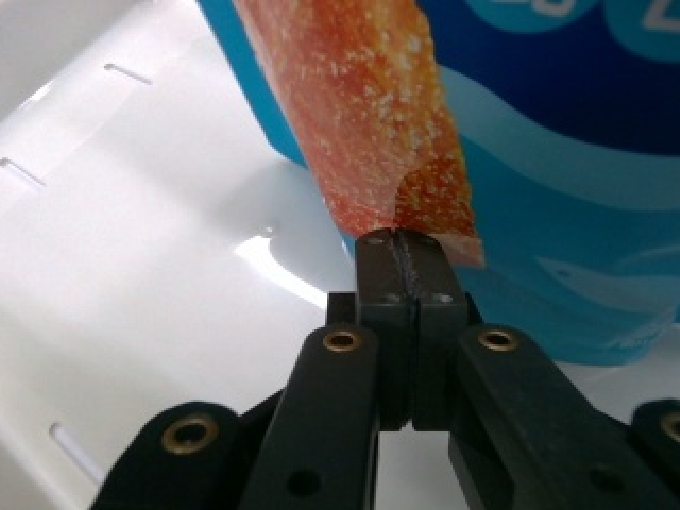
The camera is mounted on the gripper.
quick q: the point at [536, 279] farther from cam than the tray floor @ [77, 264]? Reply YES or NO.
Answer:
NO
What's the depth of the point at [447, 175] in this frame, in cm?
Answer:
I'd say 7.8 cm.
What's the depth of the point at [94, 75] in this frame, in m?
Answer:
About 0.228 m.
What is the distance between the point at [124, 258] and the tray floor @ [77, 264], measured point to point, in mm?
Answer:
Around 19 mm, point to point.
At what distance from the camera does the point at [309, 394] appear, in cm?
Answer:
That's 6.1 cm.
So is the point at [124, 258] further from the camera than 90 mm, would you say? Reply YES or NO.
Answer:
YES
